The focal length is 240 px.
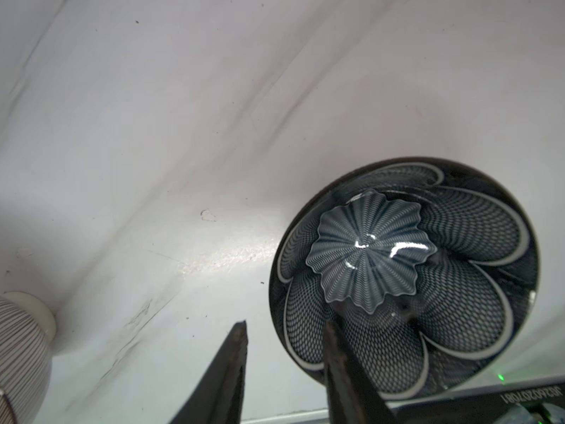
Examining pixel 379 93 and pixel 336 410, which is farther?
pixel 379 93

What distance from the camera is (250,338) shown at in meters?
0.19

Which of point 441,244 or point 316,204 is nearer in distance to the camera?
point 316,204

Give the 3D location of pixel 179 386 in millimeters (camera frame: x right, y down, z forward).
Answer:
(-86, 136, 204)

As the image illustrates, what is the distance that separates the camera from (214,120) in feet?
0.46

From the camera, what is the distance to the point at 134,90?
13.5 centimetres

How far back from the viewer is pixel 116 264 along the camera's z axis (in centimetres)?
17.0

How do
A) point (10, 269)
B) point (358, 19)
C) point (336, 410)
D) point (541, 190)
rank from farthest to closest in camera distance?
1. point (10, 269)
2. point (541, 190)
3. point (358, 19)
4. point (336, 410)

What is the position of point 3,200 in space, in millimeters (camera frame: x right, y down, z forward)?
(-187, -7, 157)

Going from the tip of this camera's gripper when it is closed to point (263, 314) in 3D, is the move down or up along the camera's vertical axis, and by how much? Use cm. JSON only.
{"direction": "down", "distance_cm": 2.5}

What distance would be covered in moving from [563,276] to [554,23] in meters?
0.15

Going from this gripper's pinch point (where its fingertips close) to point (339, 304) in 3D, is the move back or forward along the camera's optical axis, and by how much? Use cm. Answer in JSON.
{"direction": "forward", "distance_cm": 5.7}

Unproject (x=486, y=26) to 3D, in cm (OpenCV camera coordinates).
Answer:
(10.9, -9.3, 12.2)

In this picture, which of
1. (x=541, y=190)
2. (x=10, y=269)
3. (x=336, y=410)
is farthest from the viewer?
(x=10, y=269)

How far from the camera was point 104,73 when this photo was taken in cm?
13.3

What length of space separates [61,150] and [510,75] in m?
0.27

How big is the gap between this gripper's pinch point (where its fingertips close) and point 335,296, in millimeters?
68

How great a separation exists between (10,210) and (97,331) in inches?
3.97

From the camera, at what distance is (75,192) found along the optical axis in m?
0.15

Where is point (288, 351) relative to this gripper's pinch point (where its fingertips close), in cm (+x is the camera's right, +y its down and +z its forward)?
(0.4, 1.6, 1.9)

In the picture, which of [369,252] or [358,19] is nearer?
[358,19]

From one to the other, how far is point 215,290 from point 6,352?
11.2 centimetres

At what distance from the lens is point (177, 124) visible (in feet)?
0.46

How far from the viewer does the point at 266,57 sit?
0.13m

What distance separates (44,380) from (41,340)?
2.3 cm

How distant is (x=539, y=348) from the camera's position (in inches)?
7.27

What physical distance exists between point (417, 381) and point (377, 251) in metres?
0.07
